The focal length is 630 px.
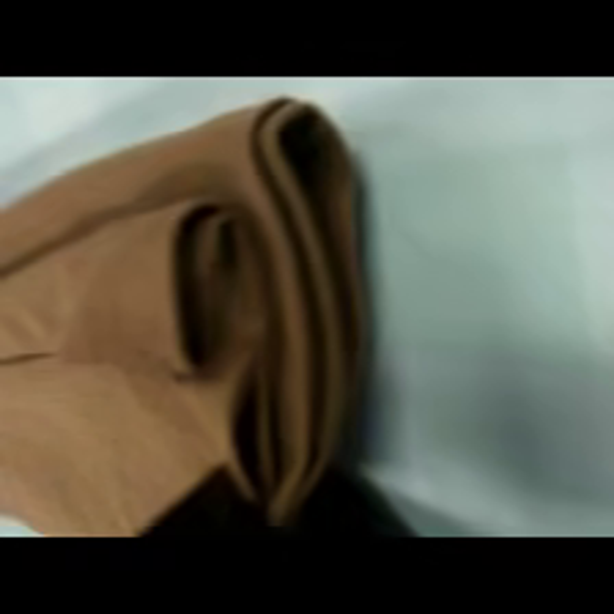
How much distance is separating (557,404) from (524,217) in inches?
1.52

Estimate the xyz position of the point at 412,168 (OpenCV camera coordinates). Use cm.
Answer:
(2.8, -3.3, 12.0)

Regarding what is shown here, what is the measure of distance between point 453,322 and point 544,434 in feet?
0.097

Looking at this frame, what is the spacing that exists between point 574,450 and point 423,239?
0.052 meters

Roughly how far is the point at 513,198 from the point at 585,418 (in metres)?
0.045

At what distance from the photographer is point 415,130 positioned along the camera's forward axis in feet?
0.379

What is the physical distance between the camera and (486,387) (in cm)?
13.3

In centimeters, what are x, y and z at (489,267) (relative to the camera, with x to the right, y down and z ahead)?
(4.2, -1.4, 11.9)

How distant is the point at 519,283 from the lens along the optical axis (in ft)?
0.384

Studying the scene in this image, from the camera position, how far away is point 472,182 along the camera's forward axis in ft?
0.373

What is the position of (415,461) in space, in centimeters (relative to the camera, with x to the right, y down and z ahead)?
(3.6, 2.9, 15.3)

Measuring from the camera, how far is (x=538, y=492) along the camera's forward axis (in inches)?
5.33

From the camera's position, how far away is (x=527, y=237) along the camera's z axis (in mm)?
112

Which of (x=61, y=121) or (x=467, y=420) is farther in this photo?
(x=61, y=121)

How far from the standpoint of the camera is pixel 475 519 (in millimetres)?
149

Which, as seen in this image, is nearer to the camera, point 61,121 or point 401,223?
point 401,223

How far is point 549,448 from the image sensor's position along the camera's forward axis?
0.129m

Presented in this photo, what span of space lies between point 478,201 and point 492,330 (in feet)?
0.087

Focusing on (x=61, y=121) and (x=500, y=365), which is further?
(x=61, y=121)

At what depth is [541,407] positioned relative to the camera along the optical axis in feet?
0.416

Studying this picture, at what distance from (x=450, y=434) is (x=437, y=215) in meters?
0.052
